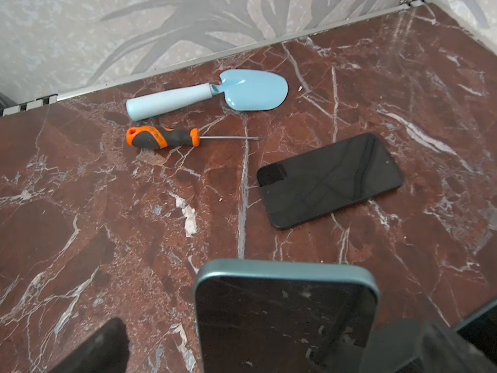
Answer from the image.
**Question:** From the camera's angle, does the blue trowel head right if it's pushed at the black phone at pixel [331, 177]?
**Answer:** yes

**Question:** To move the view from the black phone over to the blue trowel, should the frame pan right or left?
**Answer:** left

